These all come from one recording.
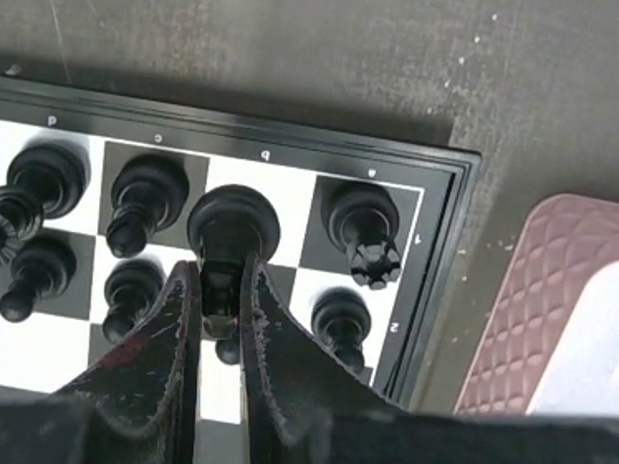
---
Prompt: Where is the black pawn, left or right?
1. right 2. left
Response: 2

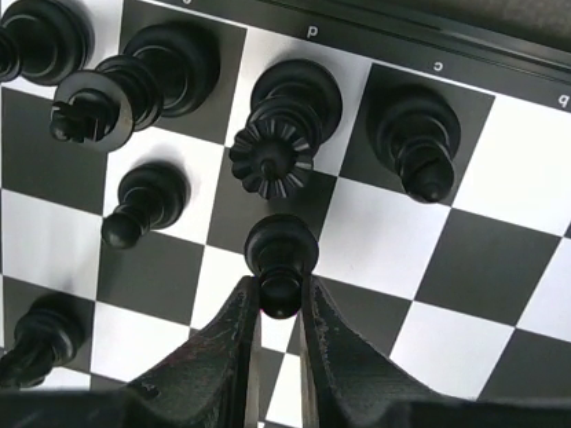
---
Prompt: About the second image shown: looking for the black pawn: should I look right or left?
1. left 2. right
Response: 1

